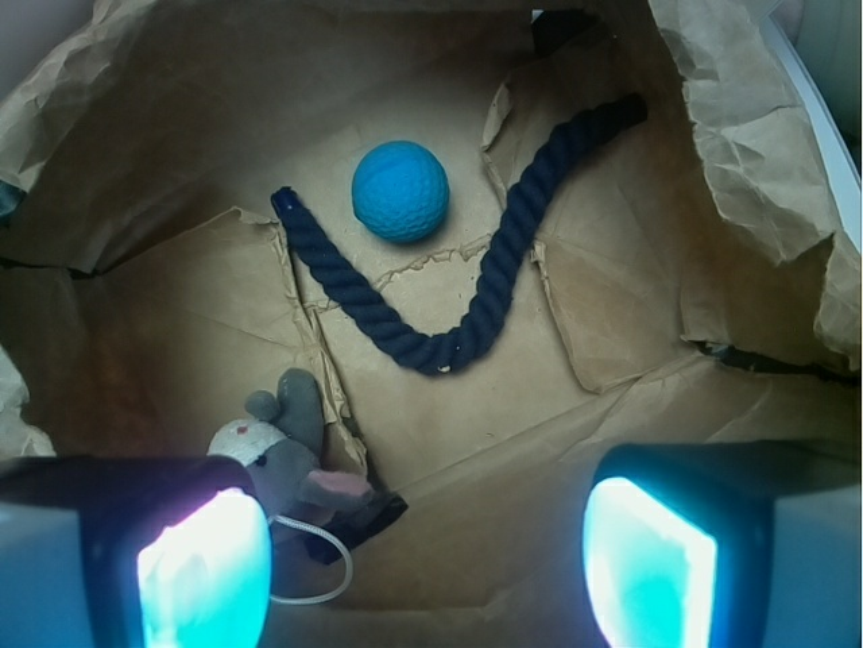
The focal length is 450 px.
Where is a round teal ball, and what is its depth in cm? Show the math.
Position in the image: (399, 189)
Endpoints: (400, 142), (400, 242)
Span in the image = 242 - 142 = 100 px
True span ≈ 3.9 cm
Distance from the camera = focal length * true span / span in the image = 450 * 3.9 / 100 = 17.6 cm
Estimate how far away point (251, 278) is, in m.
0.205
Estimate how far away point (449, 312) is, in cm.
20.9
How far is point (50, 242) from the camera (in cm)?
15.8
